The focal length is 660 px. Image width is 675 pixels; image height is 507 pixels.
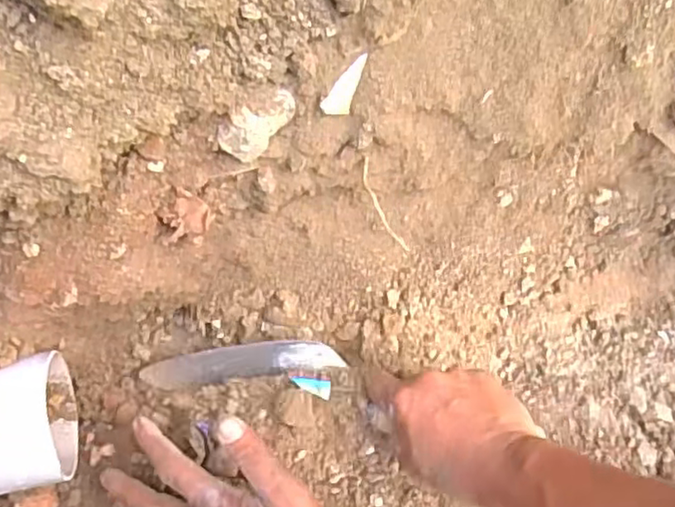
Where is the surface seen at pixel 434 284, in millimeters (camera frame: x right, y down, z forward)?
(82, 26, 553)

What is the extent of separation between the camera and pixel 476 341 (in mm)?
577

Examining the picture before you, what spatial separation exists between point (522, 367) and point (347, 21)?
14.06 inches

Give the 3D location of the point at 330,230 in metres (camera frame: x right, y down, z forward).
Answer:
(-0.005, -0.017, 0.495)

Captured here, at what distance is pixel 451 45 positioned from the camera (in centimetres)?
37.9

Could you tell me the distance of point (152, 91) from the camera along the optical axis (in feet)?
1.036

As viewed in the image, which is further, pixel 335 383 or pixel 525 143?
pixel 335 383

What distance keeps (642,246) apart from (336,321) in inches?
11.48

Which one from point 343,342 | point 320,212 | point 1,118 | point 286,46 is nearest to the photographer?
point 1,118

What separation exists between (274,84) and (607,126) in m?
0.248

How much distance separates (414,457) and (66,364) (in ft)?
0.860

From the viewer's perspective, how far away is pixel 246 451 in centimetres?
42.5

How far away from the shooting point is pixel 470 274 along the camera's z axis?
21.86 inches

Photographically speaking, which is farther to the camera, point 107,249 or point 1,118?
point 107,249

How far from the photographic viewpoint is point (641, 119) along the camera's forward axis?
1.544ft

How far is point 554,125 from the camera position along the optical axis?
1.504 ft

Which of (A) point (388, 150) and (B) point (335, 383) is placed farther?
(B) point (335, 383)

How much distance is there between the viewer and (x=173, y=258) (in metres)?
0.428

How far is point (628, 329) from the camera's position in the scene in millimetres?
594

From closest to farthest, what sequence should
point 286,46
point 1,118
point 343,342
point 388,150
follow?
1. point 1,118
2. point 286,46
3. point 388,150
4. point 343,342

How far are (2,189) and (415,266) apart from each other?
12.91 inches

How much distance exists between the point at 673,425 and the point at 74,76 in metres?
0.531

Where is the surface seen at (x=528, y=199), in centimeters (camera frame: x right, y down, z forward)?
(15.0, -4.3, 51.6)
